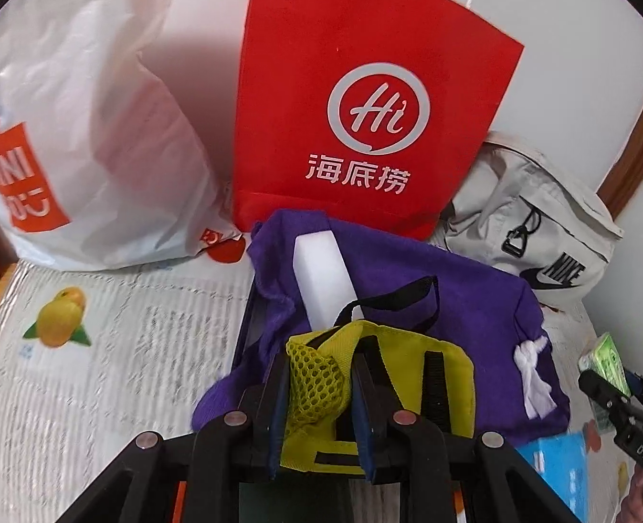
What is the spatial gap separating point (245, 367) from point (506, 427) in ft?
0.81

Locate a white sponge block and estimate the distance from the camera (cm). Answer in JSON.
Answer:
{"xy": [322, 276], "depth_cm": 20.8}

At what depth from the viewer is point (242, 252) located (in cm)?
28.6

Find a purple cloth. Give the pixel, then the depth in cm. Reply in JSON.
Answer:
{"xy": [466, 291], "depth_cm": 31.7}

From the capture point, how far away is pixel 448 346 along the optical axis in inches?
5.62

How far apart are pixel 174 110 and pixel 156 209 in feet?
0.26

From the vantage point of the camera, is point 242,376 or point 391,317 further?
point 391,317

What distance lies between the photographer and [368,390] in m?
0.09

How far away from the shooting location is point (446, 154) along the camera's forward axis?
24.8cm

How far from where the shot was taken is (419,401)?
0.13 metres

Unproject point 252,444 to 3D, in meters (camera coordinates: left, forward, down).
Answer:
(0.019, 0.067, 0.049)

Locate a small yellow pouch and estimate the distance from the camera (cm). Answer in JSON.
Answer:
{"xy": [413, 386], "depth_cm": 13.3}

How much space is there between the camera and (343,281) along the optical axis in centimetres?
20.8

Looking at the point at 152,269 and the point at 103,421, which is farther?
the point at 152,269

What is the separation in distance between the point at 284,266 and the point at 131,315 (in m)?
0.14

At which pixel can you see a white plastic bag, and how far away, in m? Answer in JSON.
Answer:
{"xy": [84, 147], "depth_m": 0.118}

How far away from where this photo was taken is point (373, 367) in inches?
4.47

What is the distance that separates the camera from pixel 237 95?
7.81 inches

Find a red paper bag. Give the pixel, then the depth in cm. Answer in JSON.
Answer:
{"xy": [361, 114], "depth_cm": 21.6}

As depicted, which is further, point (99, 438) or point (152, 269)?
point (152, 269)

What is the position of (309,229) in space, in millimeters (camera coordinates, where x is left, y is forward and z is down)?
(12, 278, -31)
